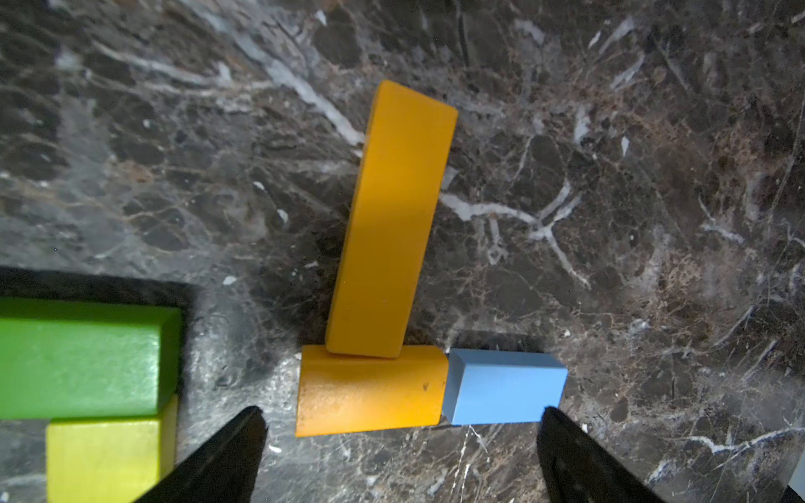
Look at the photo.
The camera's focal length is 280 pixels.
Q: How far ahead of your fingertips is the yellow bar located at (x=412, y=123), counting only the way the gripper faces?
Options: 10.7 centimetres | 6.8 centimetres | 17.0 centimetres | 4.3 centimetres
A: 4.3 centimetres
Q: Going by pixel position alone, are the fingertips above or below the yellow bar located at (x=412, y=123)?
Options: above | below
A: below
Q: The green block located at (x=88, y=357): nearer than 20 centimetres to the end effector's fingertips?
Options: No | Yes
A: Yes
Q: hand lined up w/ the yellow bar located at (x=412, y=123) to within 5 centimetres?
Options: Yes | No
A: No
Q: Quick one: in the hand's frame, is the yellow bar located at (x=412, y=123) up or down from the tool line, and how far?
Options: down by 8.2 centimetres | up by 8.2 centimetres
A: up by 8.2 centimetres
